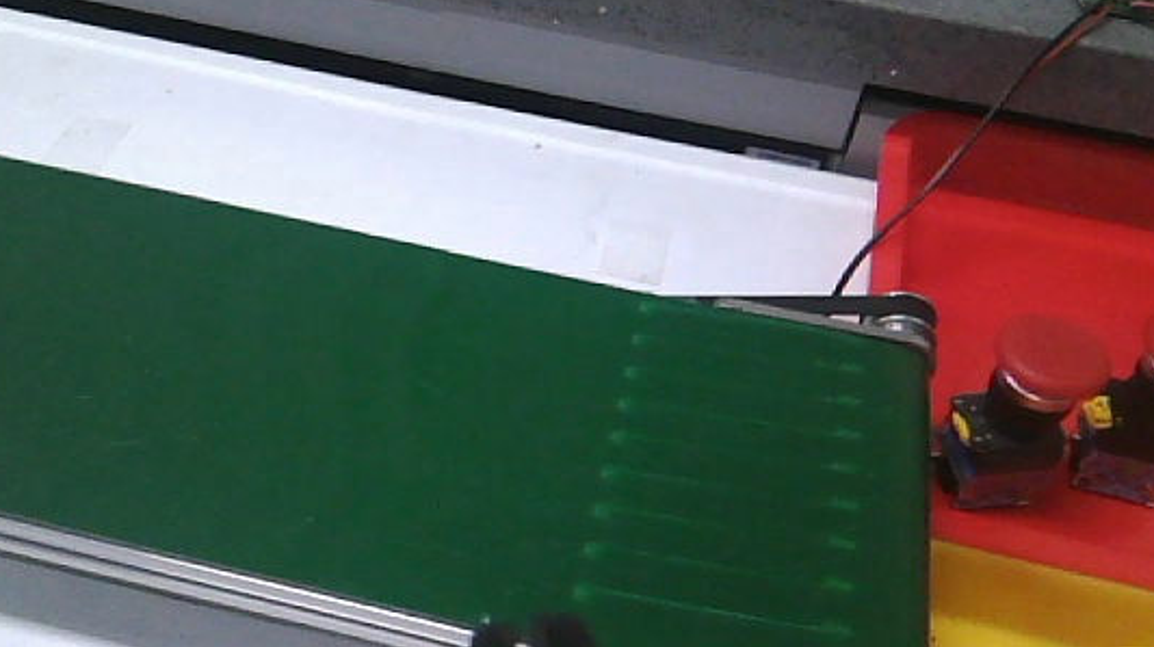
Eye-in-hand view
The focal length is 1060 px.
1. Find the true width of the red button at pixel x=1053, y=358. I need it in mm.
36 millimeters.
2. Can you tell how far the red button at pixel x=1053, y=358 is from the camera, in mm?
363 millimeters.
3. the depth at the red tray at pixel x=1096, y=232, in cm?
52.2 centimeters.
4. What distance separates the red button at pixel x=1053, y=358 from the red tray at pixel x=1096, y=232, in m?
0.200 meters.
